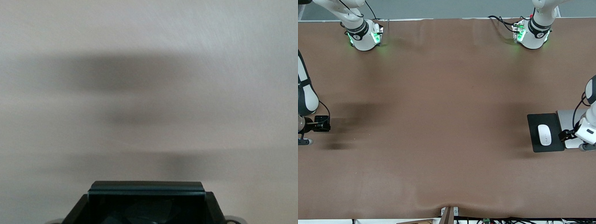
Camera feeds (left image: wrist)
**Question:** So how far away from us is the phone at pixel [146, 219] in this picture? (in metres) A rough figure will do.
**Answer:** 0.13

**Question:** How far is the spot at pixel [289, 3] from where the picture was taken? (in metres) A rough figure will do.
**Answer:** 0.16

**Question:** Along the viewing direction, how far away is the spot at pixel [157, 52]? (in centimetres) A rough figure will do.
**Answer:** 18

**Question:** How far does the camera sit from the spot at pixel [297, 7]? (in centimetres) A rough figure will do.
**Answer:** 17

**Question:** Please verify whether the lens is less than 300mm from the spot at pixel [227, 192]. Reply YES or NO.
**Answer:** YES

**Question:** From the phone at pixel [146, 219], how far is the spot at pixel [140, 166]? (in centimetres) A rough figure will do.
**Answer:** 8

